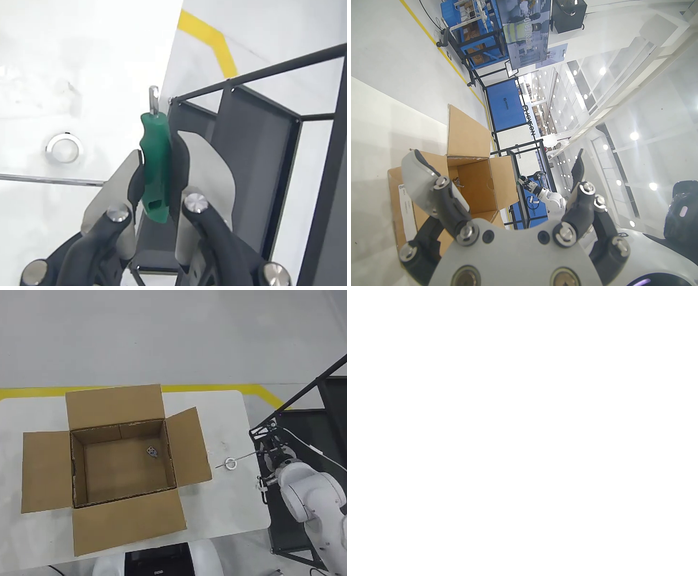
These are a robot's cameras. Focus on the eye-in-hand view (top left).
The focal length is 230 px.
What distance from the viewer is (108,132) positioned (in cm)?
34.7

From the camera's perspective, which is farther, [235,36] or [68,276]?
[235,36]

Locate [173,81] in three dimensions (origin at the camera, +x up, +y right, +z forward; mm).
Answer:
(282, -3, 1066)

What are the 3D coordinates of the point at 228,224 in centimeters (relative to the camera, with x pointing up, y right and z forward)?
(-3.1, 2.1, 8.6)

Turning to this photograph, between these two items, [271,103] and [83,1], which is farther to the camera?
[271,103]

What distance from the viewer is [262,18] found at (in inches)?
52.63

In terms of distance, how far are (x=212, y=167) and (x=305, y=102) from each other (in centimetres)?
170.4

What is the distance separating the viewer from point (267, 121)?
0.777m

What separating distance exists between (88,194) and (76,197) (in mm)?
17

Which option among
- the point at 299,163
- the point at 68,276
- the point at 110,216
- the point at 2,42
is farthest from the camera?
the point at 299,163

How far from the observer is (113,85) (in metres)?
0.345

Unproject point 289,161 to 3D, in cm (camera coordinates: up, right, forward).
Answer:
(-6.5, 41.1, 82.3)

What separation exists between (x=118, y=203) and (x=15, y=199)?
0.288 meters

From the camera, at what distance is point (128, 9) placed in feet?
1.140

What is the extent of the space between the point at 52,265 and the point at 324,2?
7.187ft

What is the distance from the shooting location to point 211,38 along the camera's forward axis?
1.167 metres

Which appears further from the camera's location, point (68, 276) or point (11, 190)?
point (11, 190)

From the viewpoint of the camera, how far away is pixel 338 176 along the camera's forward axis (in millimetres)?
392

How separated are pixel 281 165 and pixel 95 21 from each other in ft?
2.446

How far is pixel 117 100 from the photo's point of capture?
1.144 feet

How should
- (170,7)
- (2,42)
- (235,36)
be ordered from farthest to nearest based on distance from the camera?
(235,36) > (170,7) > (2,42)

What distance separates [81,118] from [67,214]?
0.143m

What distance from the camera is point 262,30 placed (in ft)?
4.379
